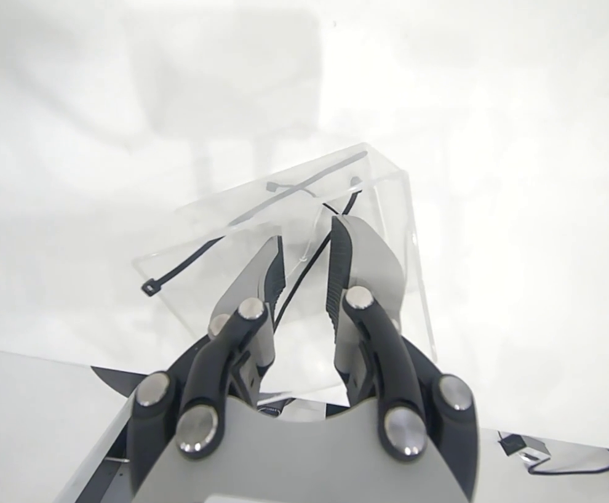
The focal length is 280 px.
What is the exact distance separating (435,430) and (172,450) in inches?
2.25

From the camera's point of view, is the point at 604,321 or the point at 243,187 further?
the point at 604,321

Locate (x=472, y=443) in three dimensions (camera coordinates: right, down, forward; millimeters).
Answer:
(38, 43, 65)

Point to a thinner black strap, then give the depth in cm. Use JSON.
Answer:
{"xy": [312, 263], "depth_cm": 14.6}

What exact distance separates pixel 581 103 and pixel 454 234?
0.227 ft

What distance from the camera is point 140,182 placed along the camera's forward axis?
0.395 feet

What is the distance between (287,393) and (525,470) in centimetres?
241.6

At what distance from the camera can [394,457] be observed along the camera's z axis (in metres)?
0.058

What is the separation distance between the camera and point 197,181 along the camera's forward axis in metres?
0.121

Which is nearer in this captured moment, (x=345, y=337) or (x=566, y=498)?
(x=345, y=337)

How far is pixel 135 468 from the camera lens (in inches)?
2.42

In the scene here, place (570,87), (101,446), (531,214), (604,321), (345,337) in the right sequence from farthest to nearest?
(101,446), (604,321), (531,214), (570,87), (345,337)

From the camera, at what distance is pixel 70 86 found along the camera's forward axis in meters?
0.100

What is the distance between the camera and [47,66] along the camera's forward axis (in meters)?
0.096

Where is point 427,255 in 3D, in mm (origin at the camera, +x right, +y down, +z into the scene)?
(65, 2, 146)

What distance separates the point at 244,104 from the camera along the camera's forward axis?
0.104 meters

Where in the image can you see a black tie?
(182,266)

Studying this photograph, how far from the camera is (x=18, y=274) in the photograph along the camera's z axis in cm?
14.6

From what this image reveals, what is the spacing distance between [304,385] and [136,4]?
224mm

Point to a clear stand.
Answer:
[195, 228]
